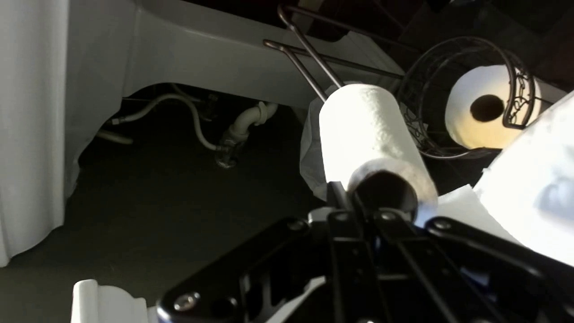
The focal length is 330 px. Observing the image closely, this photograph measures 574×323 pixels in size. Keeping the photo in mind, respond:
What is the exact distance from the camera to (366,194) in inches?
6.07

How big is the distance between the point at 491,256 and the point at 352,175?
0.07 meters

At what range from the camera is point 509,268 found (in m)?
0.10

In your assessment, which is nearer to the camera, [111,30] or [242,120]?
[111,30]

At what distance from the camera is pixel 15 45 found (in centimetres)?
31.8

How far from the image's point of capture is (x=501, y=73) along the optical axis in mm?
475

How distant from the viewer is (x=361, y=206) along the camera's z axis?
143mm

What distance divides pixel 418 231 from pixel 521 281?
0.03 metres

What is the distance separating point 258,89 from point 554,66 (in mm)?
627

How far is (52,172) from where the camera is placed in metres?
0.48

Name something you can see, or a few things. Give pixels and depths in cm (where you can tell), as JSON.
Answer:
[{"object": "tissue holder", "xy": [309, 51]}, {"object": "wire basket", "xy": [423, 72]}, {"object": "white tissue roll", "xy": [368, 126], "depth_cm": 17.1}]

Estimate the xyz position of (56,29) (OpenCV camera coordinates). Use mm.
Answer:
(-247, -142, 350)

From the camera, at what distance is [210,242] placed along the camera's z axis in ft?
2.21

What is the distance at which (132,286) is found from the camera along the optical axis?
0.55 metres

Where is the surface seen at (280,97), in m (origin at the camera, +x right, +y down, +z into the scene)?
(-0.022, -0.178, 0.877)

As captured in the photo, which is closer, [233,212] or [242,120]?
[233,212]

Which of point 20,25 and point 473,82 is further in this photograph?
point 473,82

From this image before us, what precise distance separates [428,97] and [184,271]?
533 mm
